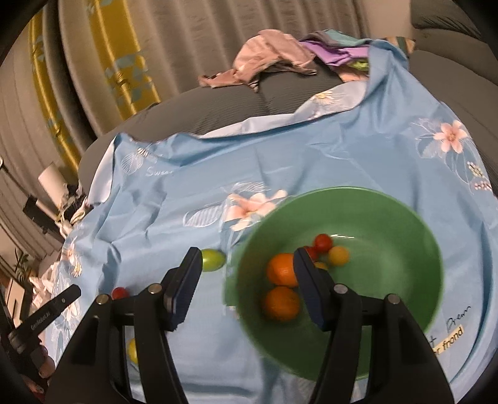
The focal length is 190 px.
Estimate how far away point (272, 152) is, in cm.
45.2
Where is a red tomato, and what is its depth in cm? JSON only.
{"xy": [119, 292], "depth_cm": 24.2}
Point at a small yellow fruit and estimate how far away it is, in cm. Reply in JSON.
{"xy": [339, 255], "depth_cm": 20.9}
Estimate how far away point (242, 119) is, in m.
0.525
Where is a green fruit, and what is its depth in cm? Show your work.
Position in the image: (213, 259)
Opposite edges: (213, 248), (214, 271)
Span in pixels = sqrt((214 - 213)**2 + (271 - 248)**2) = 23 px
Actual span ~ 3.2 cm
Distance from the camera = focal length * actual span / span in pixels = 190 * 3.2 / 23 = 26.4 cm
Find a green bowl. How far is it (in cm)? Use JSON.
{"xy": [342, 199], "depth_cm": 21.5}
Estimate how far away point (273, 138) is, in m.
0.513
